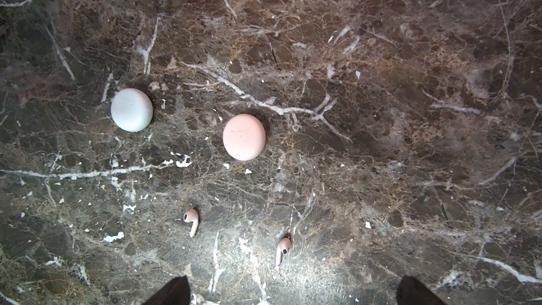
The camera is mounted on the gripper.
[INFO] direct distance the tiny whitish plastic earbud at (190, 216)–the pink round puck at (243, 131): 115 millimetres
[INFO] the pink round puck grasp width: 49 millimetres
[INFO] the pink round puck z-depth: 234 millimetres
